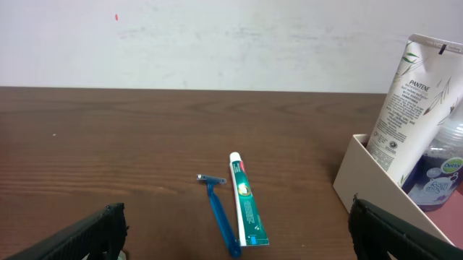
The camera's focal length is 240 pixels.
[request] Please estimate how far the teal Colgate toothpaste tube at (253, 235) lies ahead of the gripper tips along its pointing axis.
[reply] 11.2 cm
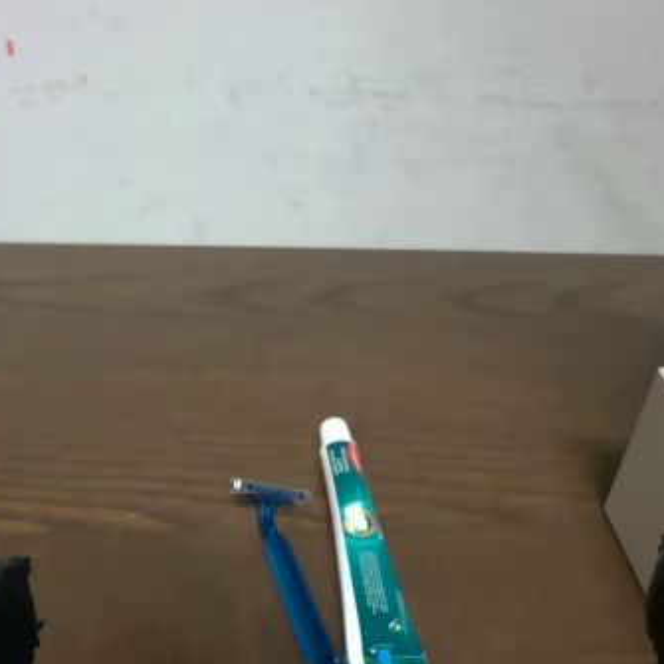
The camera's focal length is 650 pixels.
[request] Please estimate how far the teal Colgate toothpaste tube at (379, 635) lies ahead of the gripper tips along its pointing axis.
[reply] 11.6 cm
